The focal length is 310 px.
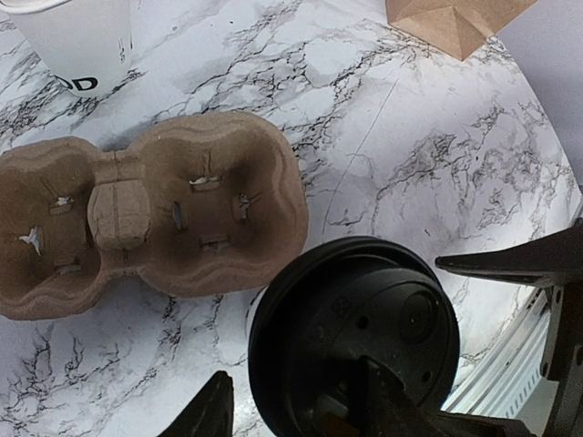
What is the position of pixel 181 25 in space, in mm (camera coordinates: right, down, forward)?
(-104, -180, 224)

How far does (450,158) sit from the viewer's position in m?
0.283

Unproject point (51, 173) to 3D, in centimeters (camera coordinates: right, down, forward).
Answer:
(-14.9, -3.1, 14.4)

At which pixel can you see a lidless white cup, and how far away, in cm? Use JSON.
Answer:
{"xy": [82, 42], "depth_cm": 13.1}

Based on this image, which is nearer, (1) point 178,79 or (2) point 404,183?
(1) point 178,79

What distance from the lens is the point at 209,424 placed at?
6.7 cm

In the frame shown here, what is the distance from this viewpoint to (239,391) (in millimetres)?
189

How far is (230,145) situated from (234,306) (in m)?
0.105

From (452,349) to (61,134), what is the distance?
0.913 ft

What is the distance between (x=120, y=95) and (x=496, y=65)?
50.0 centimetres

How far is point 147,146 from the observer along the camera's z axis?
15.9 centimetres

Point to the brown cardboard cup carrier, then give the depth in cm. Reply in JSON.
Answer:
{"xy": [151, 214], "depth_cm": 15.5}

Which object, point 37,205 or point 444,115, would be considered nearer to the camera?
point 37,205

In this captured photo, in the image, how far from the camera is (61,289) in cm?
13.5

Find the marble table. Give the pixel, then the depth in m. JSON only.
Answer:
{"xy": [410, 164], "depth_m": 0.264}

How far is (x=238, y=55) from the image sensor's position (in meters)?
0.234

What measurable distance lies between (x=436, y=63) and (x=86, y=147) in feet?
1.203

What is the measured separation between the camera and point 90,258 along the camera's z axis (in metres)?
0.171

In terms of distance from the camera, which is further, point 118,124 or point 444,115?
point 444,115

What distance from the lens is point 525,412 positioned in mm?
269
